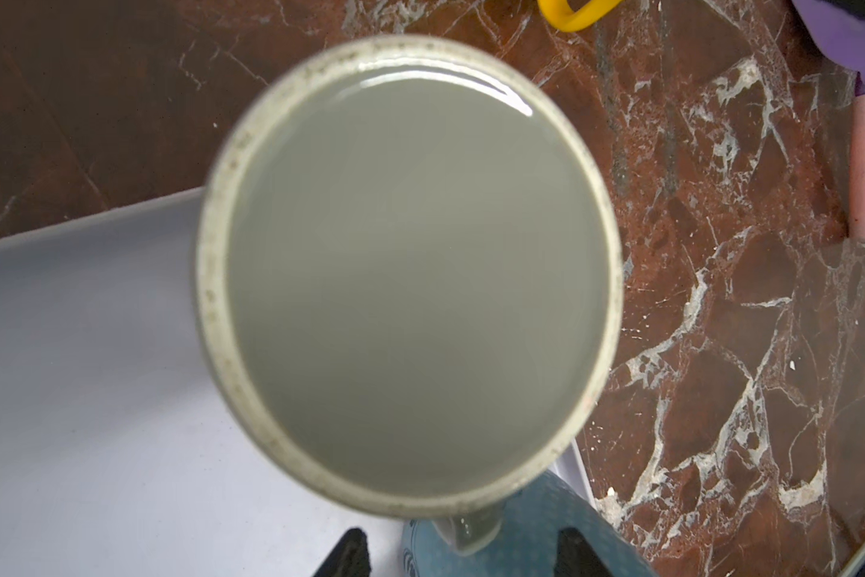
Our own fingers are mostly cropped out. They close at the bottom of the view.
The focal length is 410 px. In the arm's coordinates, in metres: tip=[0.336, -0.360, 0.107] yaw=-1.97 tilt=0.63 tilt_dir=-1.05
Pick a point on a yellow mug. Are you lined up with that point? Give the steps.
Yellow mug: pixel (555, 15)
Going straight down, the gripper lands at: (373, 450)
Gap right in the image ≈ 0.075 m
Gap up in the image ≈ 0.182 m
Image right, in the arm's axes = (cos(yaw), sin(yaw)) = (cos(-1.97), sin(-1.97)) = (-0.389, -0.921)
Image up, in the arm's axes = (-sin(yaw), cos(yaw)) = (0.921, -0.389)
Move = gap right × image right + gap up × image up = 0.075 × (-0.389, -0.921) + 0.182 × (0.921, -0.389) = (0.138, -0.140) m
Goal = tip + move = (0.336, -0.360) + (0.138, -0.140) = (0.474, -0.500) m
Distance to move = √(0.138² + (-0.140)²) = 0.197 m
Lined up (within 0.02 m)? 0.197 ≥ 0.02, so no
